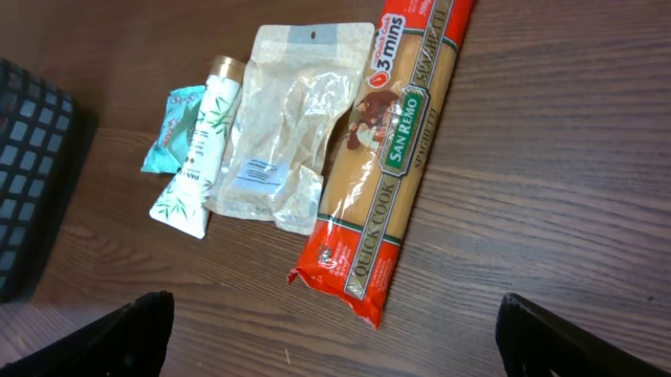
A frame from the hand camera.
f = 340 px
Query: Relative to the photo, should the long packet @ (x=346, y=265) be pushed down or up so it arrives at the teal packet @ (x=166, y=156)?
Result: Up.
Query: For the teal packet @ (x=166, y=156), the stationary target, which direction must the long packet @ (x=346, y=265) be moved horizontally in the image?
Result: Left.
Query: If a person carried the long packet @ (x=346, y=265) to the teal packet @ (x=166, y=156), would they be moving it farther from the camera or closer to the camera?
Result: Farther.
